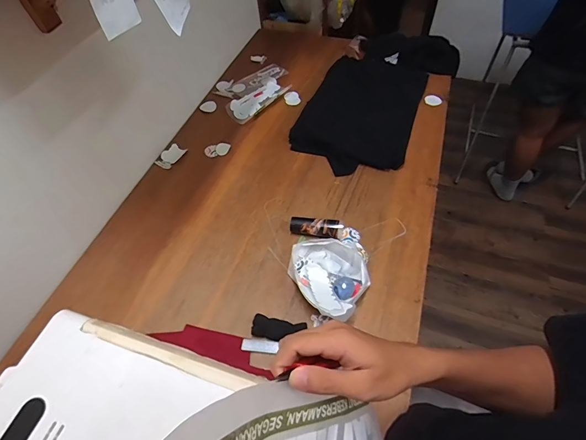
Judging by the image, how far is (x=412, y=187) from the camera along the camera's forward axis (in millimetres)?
1018

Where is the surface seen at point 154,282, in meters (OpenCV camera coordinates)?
(-0.363, 0.165, 0.888)

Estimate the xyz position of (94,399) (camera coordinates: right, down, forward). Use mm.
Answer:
(-335, 303, 570)

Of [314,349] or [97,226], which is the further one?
[97,226]

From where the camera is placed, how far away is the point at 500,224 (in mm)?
1869

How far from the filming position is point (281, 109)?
1.25 metres

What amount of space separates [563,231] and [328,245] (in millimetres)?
1694

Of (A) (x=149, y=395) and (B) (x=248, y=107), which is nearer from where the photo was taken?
(A) (x=149, y=395)

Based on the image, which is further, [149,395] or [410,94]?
[410,94]

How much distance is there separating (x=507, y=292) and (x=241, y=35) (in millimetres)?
1733

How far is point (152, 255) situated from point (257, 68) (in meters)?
0.92

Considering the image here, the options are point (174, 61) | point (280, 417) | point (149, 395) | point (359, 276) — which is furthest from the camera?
point (174, 61)

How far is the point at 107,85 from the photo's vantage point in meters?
0.97

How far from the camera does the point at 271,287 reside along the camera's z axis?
0.86 meters

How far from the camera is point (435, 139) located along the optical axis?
1.14m

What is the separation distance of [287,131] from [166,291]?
0.65m

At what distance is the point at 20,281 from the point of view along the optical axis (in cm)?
82.5

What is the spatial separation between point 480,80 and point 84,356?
110.34 inches

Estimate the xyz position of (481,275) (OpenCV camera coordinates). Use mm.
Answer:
(943, 276, 1689)

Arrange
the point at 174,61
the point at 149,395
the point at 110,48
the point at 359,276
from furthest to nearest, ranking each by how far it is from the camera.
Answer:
1. the point at 174,61
2. the point at 110,48
3. the point at 359,276
4. the point at 149,395

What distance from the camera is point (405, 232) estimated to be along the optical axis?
0.93 metres

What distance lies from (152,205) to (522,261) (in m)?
1.77

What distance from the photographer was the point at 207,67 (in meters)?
1.30
